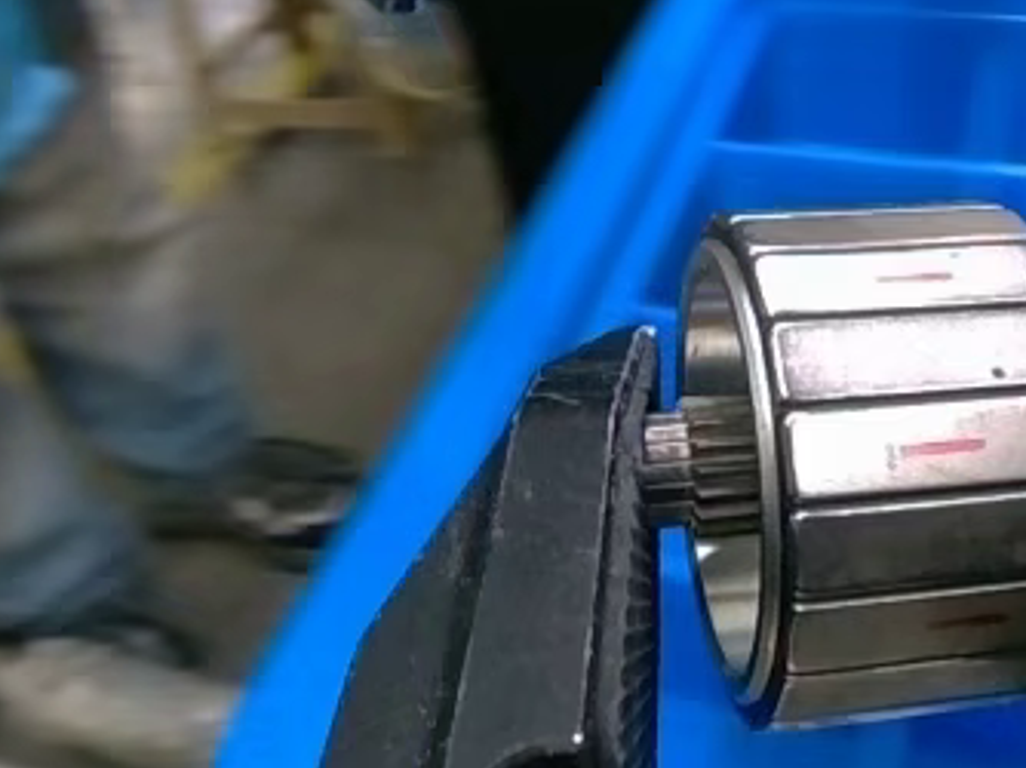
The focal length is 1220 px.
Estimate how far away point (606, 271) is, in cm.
20.6
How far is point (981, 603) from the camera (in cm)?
7.6
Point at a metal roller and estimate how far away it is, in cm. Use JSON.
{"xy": [880, 456], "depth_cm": 7.5}
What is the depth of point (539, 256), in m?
0.197
